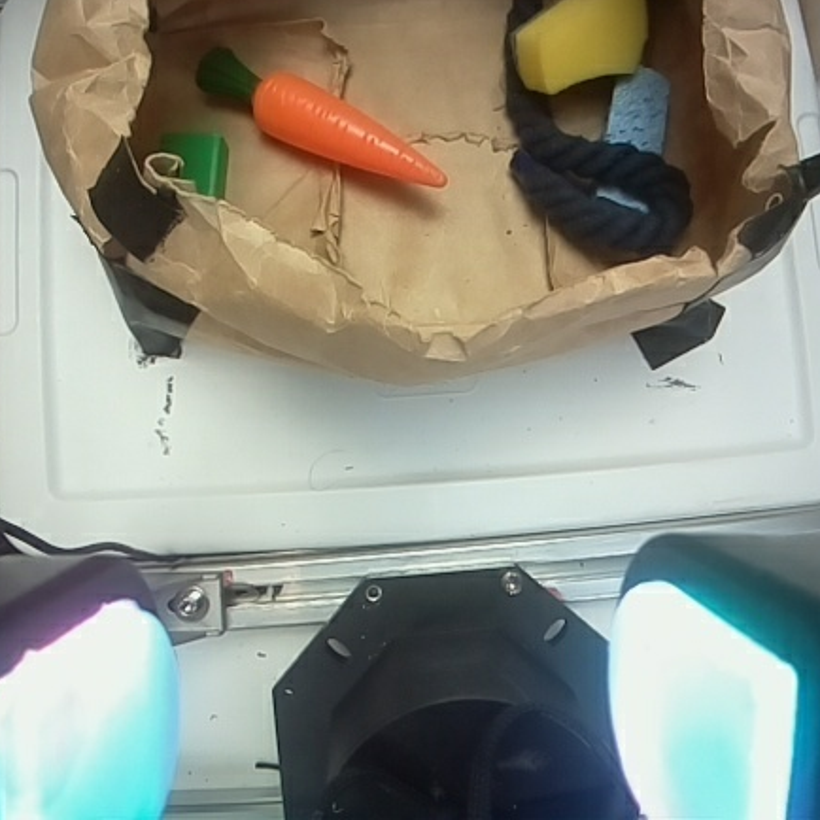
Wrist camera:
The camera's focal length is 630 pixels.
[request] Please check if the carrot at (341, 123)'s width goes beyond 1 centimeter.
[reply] Yep.
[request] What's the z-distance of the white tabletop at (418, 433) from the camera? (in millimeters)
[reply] 293 millimeters.
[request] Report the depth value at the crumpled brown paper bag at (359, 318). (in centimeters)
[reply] 17.1 centimeters.
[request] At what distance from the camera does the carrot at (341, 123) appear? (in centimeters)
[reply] 27.5 centimeters.
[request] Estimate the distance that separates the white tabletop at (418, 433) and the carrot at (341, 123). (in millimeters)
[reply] 145 millimeters.
